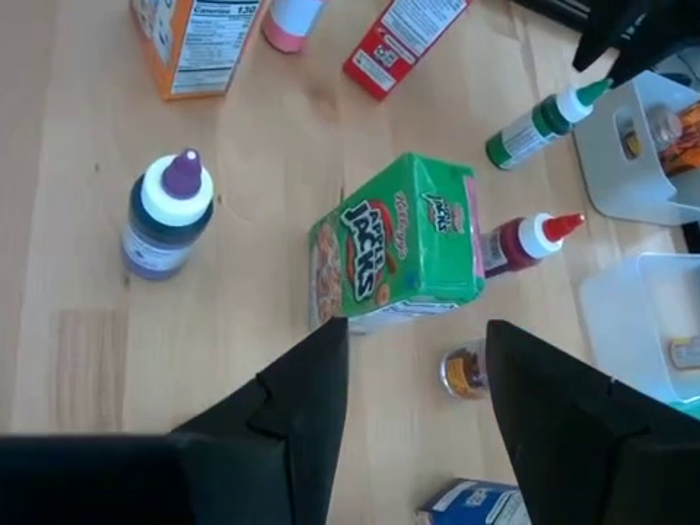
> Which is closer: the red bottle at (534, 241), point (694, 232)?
the red bottle at (534, 241)
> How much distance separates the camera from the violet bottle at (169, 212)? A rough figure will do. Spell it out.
twenty centimetres
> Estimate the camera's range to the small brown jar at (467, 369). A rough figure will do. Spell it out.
thirty-two centimetres
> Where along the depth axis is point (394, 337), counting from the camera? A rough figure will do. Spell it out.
thirty-four centimetres
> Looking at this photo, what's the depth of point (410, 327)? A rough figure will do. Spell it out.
thirty-five centimetres
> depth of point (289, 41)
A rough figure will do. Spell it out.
thirty-five centimetres
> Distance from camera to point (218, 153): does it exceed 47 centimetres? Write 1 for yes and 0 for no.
0
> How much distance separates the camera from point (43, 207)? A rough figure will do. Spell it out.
twenty-six centimetres
